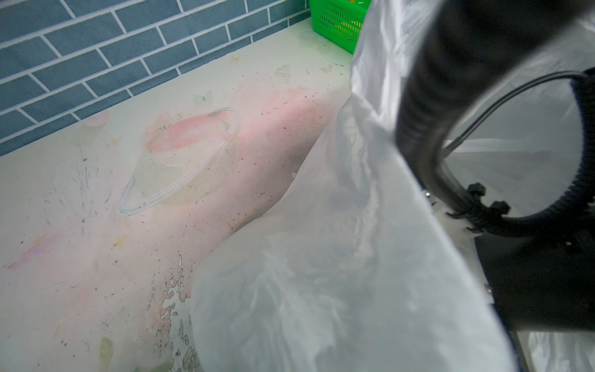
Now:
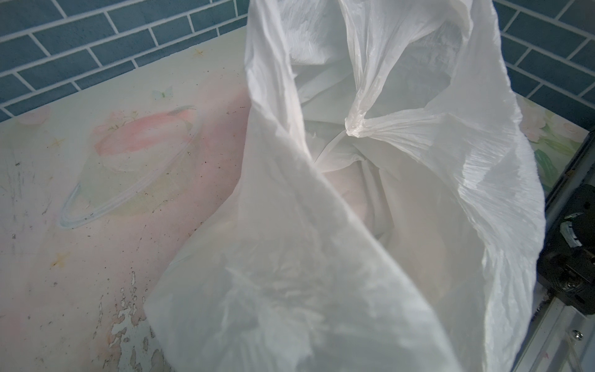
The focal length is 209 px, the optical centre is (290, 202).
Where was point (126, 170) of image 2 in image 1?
[172, 166]
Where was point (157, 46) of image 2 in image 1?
[198, 54]
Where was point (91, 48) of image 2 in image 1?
[144, 59]
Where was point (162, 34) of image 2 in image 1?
[202, 43]
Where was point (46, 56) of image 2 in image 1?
[108, 67]
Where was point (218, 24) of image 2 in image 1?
[252, 32]
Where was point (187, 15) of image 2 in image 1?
[225, 25]
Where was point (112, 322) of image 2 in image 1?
[163, 297]
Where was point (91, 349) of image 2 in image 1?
[146, 319]
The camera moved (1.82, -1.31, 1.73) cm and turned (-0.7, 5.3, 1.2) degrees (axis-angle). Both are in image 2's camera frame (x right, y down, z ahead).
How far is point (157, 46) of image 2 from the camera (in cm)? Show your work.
Match in image 1: (198, 54)
Lens distortion: small, but non-square pixels can throw off triangulation
Depth ≈ 48.8 cm
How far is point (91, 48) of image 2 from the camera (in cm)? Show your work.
Match in image 1: (144, 59)
Lens distortion: small, but non-square pixels can throw off triangulation
Depth ≈ 42.0 cm
